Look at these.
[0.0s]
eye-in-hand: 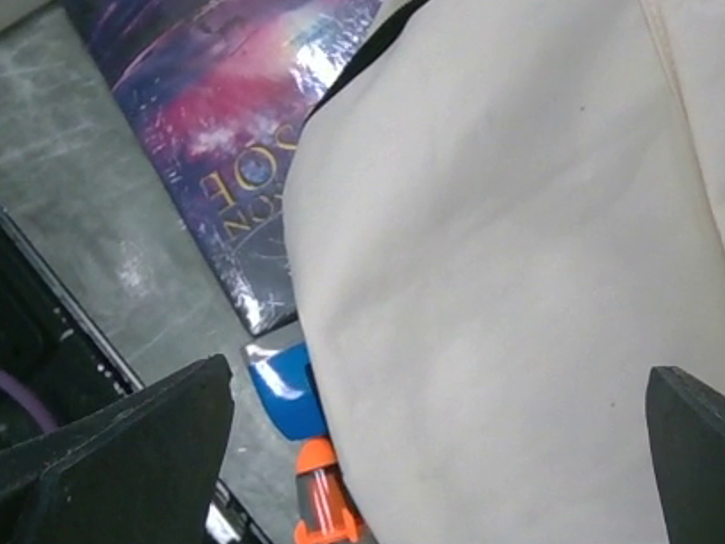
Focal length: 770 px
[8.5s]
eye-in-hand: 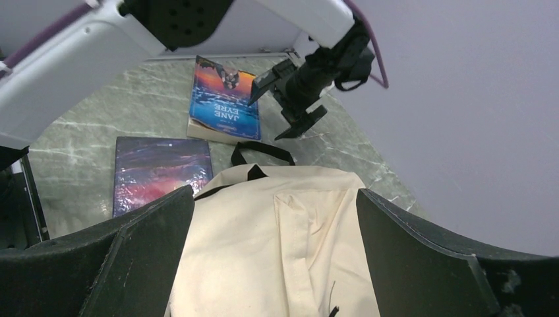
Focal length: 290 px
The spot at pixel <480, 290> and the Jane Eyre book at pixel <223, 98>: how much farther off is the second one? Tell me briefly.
Estimated 0.554 m.
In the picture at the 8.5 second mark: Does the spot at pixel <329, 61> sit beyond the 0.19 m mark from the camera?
yes
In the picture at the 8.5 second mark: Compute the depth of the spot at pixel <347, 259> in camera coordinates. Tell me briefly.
Maybe 0.447 m.
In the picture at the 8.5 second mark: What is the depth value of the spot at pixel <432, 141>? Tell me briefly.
It's about 0.663 m away.
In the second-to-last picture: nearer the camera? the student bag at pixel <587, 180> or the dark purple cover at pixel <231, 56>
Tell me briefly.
The student bag, it seems.
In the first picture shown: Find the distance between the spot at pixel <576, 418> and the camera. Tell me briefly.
About 0.260 m from the camera.
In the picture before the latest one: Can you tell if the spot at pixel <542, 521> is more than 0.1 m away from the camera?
yes
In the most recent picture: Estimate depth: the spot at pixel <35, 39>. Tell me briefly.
It's 0.259 m away.
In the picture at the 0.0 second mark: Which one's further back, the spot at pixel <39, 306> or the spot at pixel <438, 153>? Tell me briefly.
The spot at pixel <39, 306> sits farther back.
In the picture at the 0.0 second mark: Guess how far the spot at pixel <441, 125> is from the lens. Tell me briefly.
Approximately 0.277 m.
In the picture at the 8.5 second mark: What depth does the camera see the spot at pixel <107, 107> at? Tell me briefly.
It's roughly 0.514 m from the lens.
